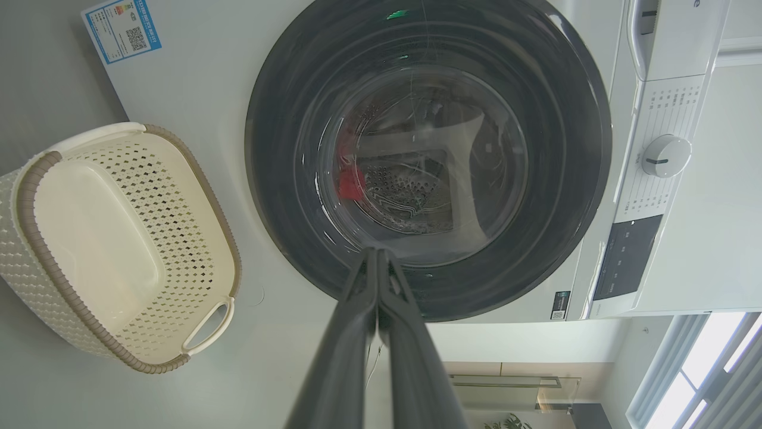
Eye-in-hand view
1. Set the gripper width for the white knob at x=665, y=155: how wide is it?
5.0 centimetres.
